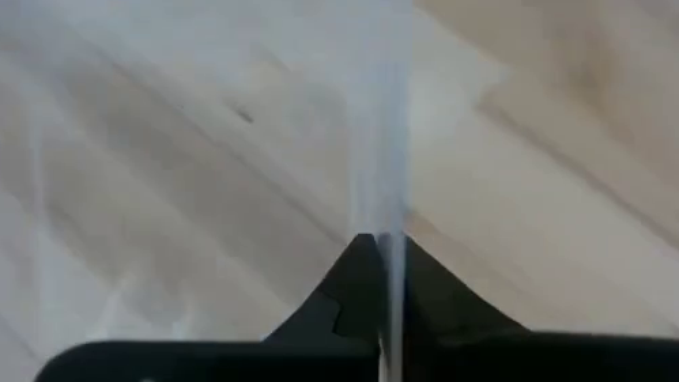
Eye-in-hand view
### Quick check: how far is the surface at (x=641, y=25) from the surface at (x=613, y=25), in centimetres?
1.1 cm

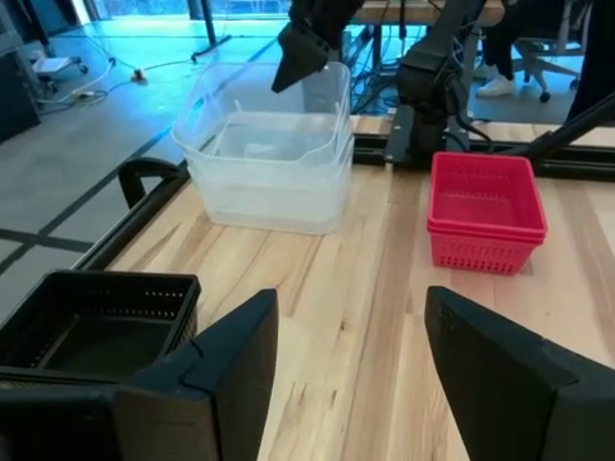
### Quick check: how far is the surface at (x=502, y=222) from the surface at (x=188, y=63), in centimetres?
405.1 cm

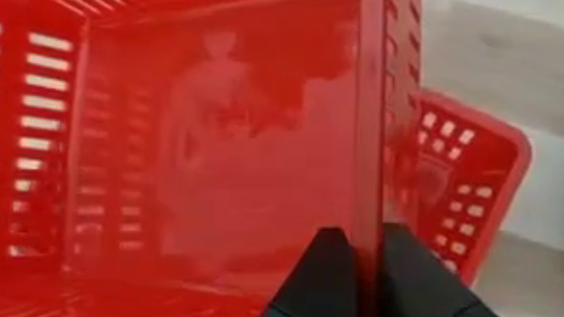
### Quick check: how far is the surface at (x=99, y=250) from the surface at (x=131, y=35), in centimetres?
7.2 cm

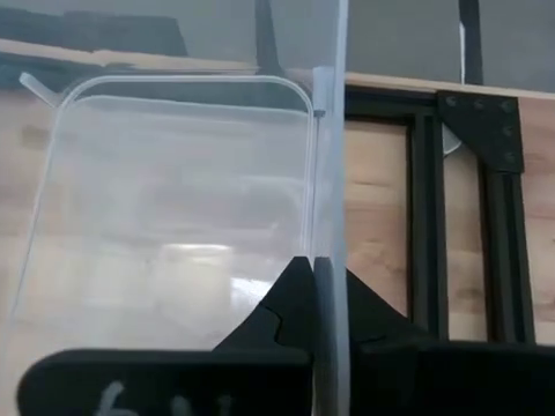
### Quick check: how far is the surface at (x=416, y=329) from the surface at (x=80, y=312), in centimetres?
24.6 cm

